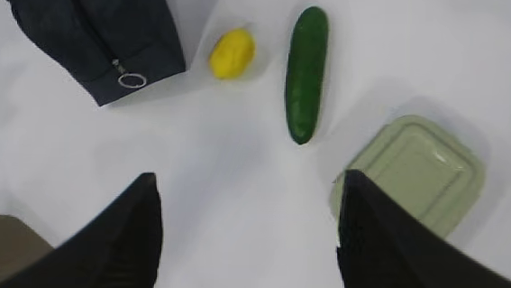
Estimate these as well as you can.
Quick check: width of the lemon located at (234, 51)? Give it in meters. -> 0.044
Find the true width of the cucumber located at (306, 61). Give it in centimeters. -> 4.2
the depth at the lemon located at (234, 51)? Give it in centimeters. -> 52.0
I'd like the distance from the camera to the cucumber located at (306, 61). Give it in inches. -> 19.8
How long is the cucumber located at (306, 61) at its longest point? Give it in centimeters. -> 16.6
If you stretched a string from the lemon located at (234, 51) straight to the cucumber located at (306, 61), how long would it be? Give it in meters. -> 0.086
